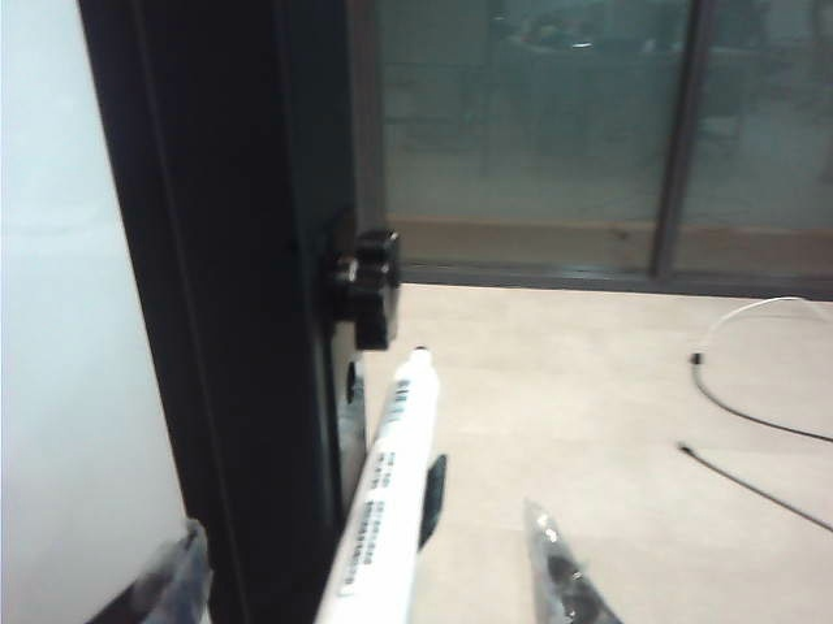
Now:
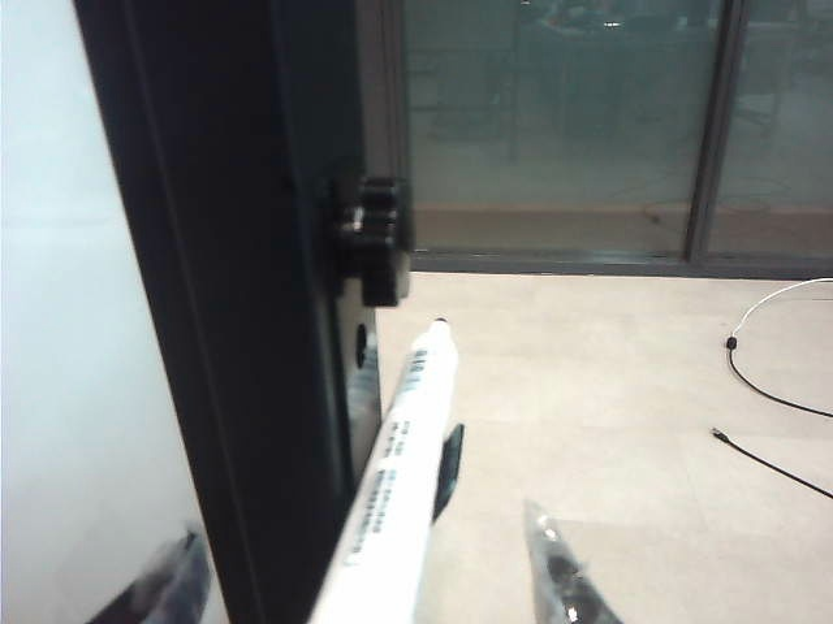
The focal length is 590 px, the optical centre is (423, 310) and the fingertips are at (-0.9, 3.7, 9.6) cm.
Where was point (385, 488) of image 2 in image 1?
[374, 520]
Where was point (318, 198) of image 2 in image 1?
[317, 253]
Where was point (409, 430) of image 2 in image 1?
[394, 462]
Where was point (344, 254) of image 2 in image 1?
[339, 300]
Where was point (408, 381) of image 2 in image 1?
[392, 411]
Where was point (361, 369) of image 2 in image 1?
[350, 403]
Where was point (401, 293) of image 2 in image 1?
[390, 336]
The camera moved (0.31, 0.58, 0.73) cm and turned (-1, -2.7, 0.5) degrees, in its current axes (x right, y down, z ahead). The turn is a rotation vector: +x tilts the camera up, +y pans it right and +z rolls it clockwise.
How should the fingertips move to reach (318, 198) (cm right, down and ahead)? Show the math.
Match in image 1: (317, 253)
Lens distortion: small
Corrected for the turn = (317, 253) rotated by (1, 2.7, -0.5) degrees = (345, 244)
Parallax in y = 244 - 198 = 46 px
Pixels from centre = 244 - 310 = -66 px
Depth = (focal length * move down - pixels from centre * move ahead) / parallax = (590 * 0.58 - (-66) * 0.73) / 46 = (342.2 - (-48.18)) / 46 = 390.38 / 46 = 8.5 cm
Right of the camera = (x - centre x) * depth / focal length = (318 - 423) * 8.5 / 590 = -1.5 cm
Down from the camera = (y - centre y) * depth / focal length = (198 - 310) * 8.5 / 590 = -1.6 cm
From the fingertips = (right, down, depth) - fingertips = (-1.5, -1.6, 8.5) - (-0.9, 3.7, 9.6) = (-0.6, -5.3, -1.1) cm
If I closed now, would that point be between the fingertips? no
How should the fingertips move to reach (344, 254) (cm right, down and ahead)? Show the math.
Match in image 1: (339, 300)
Lens distortion: small
Corrected for the turn = (339, 300) rotated by (1, 2.7, -0.5) degrees = (367, 290)
Parallax in y = 290 - 254 = 36 px
Pixels from centre = 290 - 310 = -20 px
Depth = (focal length * move down - pixels from centre * move ahead) / parallax = (590 * 0.58 - (-20) * 0.73) / 36 = (342.2 - (-14.6)) / 36 = 356.8 / 36 = 9.9 cm
Right of the camera = (x - centre x) * depth / focal length = (344 - 423) * 9.9 / 590 = -1.3 cm
Down from the camera = (y - centre y) * depth / focal length = (254 - 310) * 9.9 / 590 = -0.9 cm
From the fingertips = (right, down, depth) - fingertips = (-1.3, -0.9, 9.9) - (-0.9, 3.7, 9.6) = (-0.4, -4.6, 0.3) cm
If I closed now, would that point be between the fingertips? no
